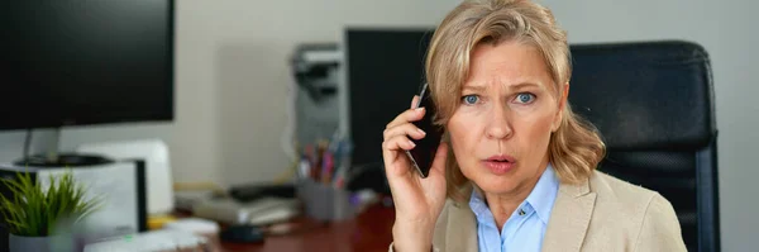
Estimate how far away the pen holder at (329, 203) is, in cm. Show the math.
Edges: (298, 196), (353, 210)
Physical span ≈ 14.0 cm
Apparent span = √((353 − 298)² + (210 − 196)²) = 57 px
Focal length ≈ 790 px
Depth = focal length × physical span ÷ apparent span = 790 × 14.0 ÷ 57 = 194.0 cm
